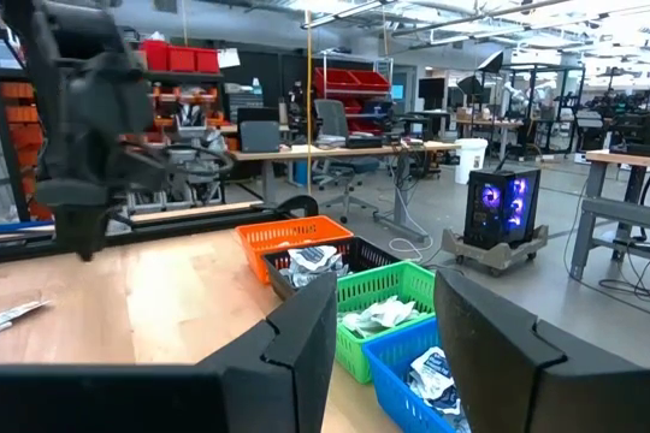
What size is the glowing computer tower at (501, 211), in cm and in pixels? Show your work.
Physical span ≈ 42.9 cm
Opposite edges: (498, 243), (505, 170)
Apparent span = sqrt((505 - 498)^2 + (243 - 170)^2) = 73 px
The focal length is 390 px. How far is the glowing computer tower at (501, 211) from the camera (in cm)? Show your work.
Distance = focal length * physical span / apparent span = 390 * 42.9 / 73 = 229.2 cm
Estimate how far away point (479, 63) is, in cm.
509.2
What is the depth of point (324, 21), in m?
4.615
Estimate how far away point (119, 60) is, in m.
0.376
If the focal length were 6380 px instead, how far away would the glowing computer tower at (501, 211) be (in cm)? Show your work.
Distance = focal length * physical span / apparent span = 6380 * 42.9 / 73 = 3749.3 cm
